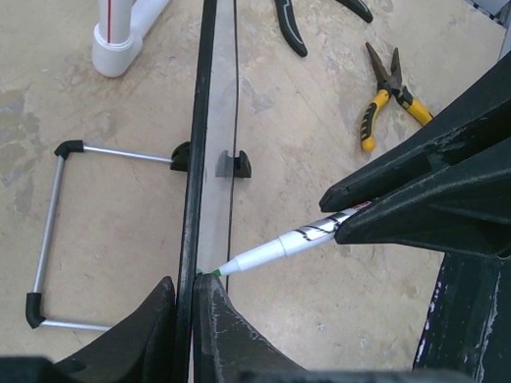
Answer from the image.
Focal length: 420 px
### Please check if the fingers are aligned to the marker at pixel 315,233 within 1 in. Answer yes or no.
no

